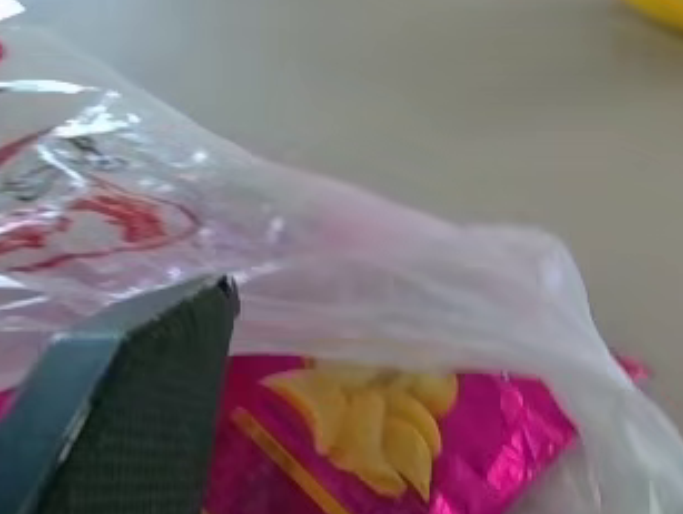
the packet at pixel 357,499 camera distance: 0.18 m
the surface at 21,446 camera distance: 0.07 m
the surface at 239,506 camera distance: 0.19 m
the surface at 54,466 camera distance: 0.07 m
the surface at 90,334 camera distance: 0.08 m
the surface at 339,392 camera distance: 0.19 m
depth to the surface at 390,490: 0.18 m
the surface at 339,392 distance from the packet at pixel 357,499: 0.02 m
